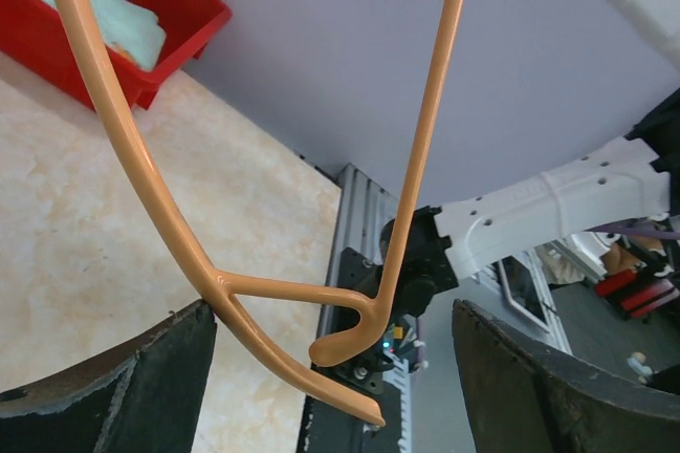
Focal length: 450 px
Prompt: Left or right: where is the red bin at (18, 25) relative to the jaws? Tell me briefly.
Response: Confirmed: left.

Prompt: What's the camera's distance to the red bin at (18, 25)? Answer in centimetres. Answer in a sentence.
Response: Its depth is about 40.4 centimeters.

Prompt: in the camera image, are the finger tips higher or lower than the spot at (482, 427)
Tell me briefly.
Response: The finger tips are higher in the camera image.

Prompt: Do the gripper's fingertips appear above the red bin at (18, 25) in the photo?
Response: No.

